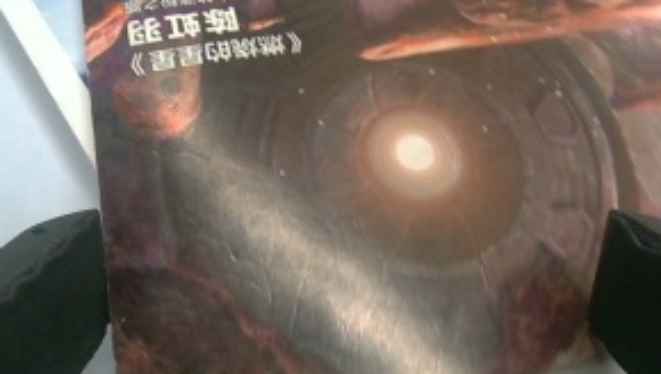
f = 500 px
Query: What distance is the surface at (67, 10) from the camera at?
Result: The camera is 12.5cm from the surface at (67, 10).
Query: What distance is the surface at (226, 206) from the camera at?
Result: The camera is 9.8cm from the surface at (226, 206).
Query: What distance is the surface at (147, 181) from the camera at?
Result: The camera is 9.8cm from the surface at (147, 181).
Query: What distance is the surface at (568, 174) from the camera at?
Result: The camera is 11.1cm from the surface at (568, 174).
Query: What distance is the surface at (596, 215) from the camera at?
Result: The camera is 10.6cm from the surface at (596, 215).
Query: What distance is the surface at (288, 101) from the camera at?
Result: The camera is 11.1cm from the surface at (288, 101).
